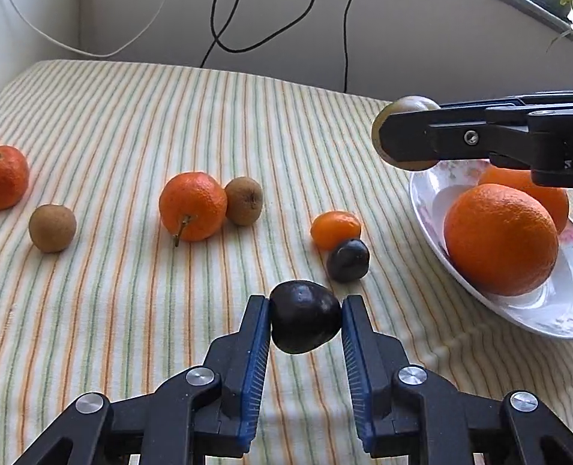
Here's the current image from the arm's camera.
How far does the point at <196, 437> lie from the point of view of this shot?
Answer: About 7 centimetres.
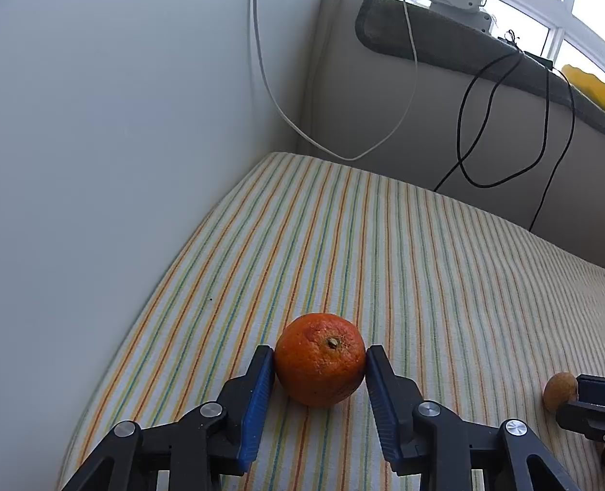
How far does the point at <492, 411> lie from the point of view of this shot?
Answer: About 11 centimetres.
